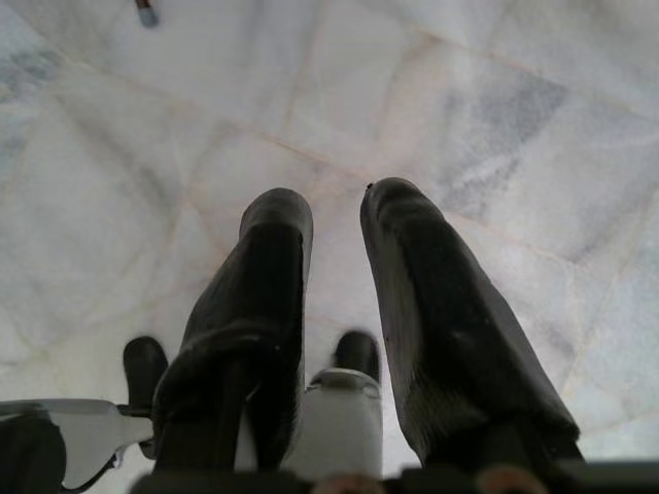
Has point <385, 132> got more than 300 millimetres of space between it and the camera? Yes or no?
Yes.
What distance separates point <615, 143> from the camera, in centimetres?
Approx. 63.4 centimetres.
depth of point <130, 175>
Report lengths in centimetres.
Approx. 68.7 centimetres.
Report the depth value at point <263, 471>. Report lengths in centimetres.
Approx. 5.9 centimetres.
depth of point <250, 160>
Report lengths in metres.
Approx. 0.671 metres.
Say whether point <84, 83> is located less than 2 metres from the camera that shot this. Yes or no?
Yes.
